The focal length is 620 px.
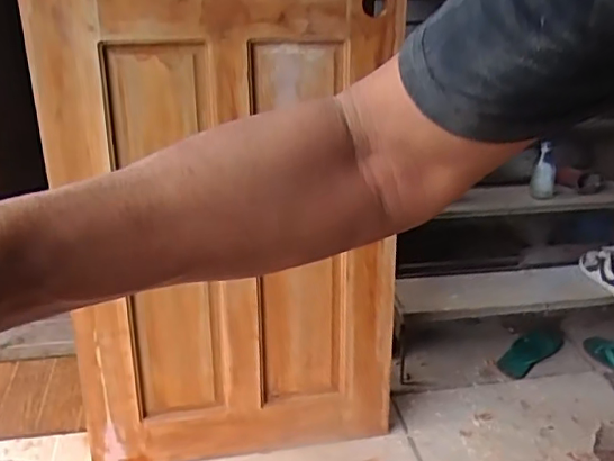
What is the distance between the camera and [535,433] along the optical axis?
59.79 inches

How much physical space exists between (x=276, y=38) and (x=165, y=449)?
0.937 m

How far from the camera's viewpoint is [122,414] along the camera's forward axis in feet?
4.558

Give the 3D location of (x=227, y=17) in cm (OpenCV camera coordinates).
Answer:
(-14.3, -38.5, 112.7)

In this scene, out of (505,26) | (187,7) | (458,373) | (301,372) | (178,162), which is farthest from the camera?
(458,373)

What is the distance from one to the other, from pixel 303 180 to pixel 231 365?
1.120m

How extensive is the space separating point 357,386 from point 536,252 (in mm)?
760

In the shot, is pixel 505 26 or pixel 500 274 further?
pixel 500 274

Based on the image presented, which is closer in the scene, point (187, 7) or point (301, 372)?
point (187, 7)

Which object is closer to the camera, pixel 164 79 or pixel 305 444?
pixel 164 79

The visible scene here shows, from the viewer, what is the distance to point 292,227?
346mm

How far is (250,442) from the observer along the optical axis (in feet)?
4.808

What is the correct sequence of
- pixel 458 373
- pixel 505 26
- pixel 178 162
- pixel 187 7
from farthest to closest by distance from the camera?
pixel 458 373, pixel 187 7, pixel 178 162, pixel 505 26

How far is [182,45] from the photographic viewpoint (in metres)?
1.139

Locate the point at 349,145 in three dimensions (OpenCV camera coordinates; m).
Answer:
(0.024, -0.048, 0.354)

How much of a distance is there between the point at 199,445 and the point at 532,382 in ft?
2.943

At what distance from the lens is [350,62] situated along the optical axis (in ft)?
3.980

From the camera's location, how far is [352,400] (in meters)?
1.477

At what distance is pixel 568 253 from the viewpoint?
1.849 metres

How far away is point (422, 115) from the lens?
1.067 feet

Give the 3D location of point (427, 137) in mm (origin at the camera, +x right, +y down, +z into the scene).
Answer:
(65, -50, 336)

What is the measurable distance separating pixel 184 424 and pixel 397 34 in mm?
964

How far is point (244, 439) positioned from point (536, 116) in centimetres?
130.2
